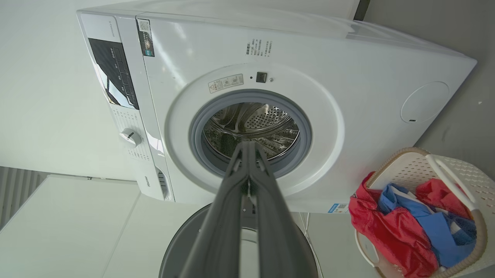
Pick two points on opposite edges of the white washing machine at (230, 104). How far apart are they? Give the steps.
Real size ≈ 82.0 cm
Edge pixels: (105, 95), (433, 120)
Size in pixels = √((433 - 105)² + (120 - 95)²) = 329 px
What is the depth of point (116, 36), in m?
0.363
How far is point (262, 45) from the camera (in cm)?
36.1
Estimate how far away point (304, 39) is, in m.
0.354
